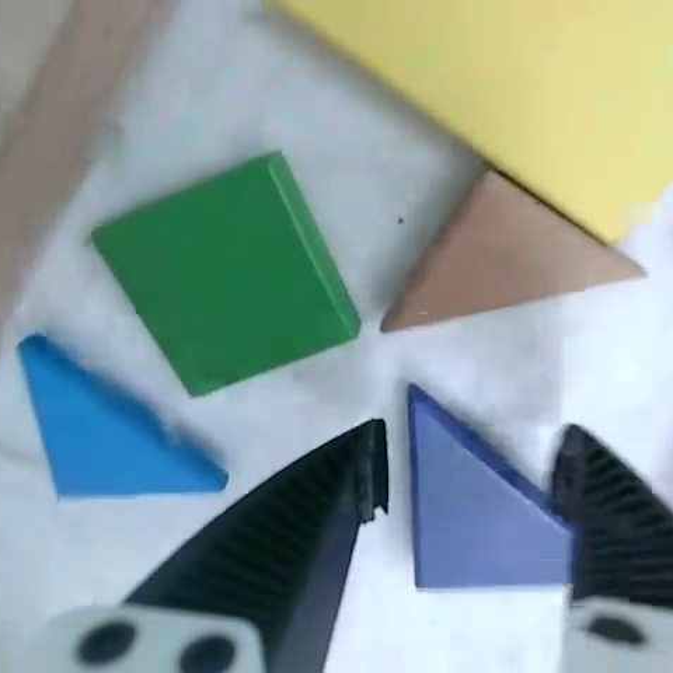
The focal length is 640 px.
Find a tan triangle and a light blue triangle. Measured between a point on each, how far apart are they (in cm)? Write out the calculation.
Tan triangle: at (497, 260), depth ≈ 11.4 cm
Light blue triangle: at (97, 426), depth ≈ 12.3 cm
Gap across the image ≈ 8.2 cm
Depth gap = 12.3 - 11.4 = 0.9 cm
Straight-line distance = √(gap across the image² + depth gap²) = √(8.2² + 0.9²) = 8.2 cm
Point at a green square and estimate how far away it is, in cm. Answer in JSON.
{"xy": [223, 275], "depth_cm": 11.2}
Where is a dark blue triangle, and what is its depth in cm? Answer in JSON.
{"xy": [467, 513], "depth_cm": 13.4}
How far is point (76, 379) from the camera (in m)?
0.121
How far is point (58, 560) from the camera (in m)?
0.146
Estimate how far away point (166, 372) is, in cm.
12.9
